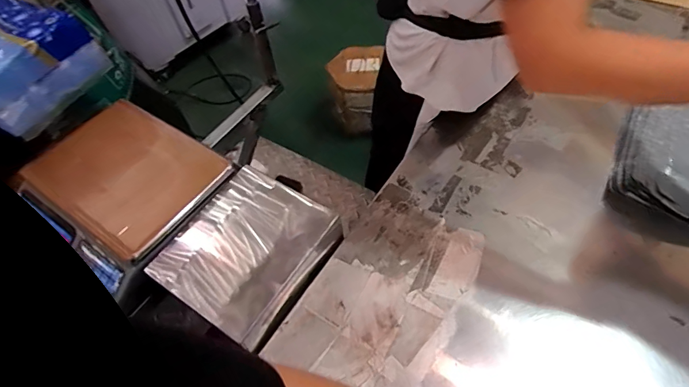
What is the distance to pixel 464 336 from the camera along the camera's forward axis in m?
0.613

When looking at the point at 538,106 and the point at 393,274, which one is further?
the point at 538,106

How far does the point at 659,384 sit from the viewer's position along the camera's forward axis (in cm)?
56.5

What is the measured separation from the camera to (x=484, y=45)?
0.697 meters

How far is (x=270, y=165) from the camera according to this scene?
3.864 ft

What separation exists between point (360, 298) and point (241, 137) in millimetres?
483

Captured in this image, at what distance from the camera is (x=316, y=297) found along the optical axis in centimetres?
65.7

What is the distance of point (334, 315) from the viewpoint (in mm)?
640

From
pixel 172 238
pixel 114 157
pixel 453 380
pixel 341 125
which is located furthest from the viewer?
pixel 341 125

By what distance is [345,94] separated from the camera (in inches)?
65.57

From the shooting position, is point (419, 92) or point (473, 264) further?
point (419, 92)

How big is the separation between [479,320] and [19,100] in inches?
31.02

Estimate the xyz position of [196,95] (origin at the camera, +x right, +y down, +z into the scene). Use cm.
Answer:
(-70.2, -46.5, 201.1)

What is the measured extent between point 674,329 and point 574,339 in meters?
0.134

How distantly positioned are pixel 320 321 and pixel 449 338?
0.619 ft

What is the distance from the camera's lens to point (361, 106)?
1692 mm

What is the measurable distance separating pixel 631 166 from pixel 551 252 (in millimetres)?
226

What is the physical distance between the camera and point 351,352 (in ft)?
1.999

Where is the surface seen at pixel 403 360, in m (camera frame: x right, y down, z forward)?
(0.083, 0.234, 0.596)

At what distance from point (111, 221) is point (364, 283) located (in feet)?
1.326

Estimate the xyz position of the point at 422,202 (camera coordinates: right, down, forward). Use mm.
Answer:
(136, 15, 741)

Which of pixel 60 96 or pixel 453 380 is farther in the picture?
pixel 60 96

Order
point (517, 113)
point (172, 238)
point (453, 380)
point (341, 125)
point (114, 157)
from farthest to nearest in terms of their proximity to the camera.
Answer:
point (341, 125) > point (517, 113) > point (114, 157) > point (172, 238) > point (453, 380)
